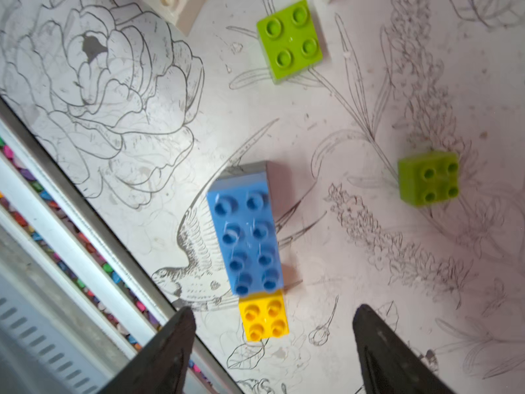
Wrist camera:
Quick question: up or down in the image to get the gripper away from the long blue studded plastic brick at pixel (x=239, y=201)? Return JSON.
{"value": "down"}
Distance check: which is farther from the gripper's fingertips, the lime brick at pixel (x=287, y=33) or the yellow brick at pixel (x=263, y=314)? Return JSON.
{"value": "lime brick"}
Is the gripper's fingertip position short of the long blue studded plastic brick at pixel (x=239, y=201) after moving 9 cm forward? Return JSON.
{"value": false}
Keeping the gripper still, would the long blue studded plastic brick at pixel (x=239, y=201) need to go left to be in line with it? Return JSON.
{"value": false}
